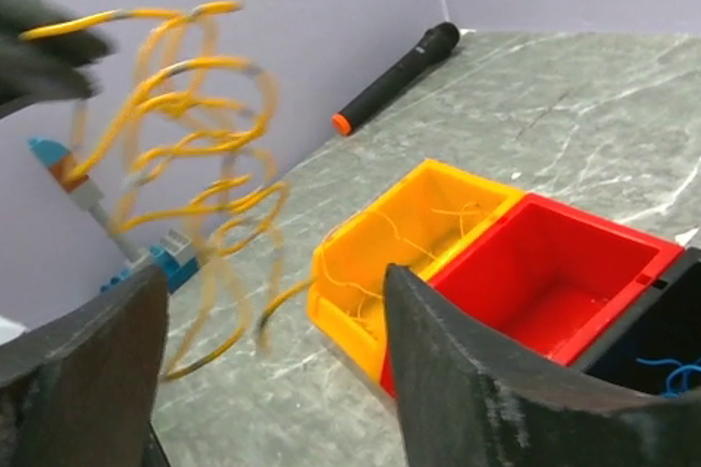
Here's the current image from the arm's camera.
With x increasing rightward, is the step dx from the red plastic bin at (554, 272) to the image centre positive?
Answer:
no
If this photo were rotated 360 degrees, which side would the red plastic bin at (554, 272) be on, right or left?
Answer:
right
